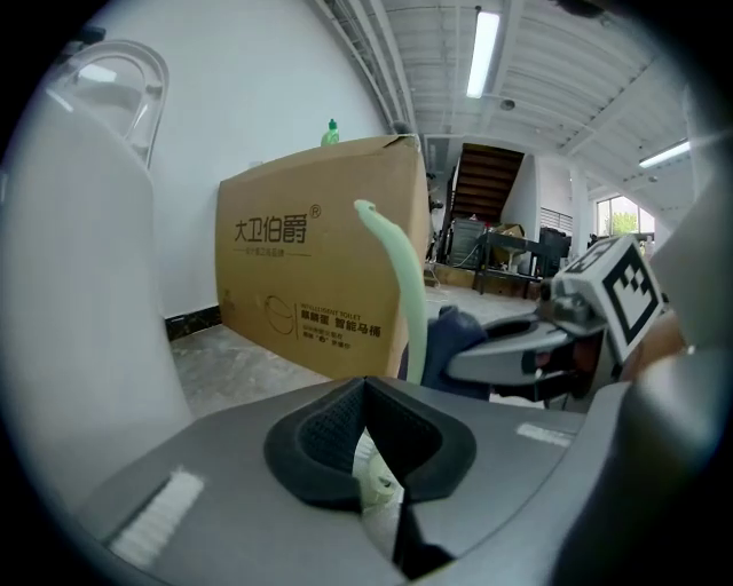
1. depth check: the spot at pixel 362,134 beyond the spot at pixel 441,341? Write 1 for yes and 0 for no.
1
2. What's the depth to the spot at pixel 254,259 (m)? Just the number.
0.50
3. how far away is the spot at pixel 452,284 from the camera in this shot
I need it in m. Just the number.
2.62
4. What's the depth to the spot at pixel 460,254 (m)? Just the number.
2.60
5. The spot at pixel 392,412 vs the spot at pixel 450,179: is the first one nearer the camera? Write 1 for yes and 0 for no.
1
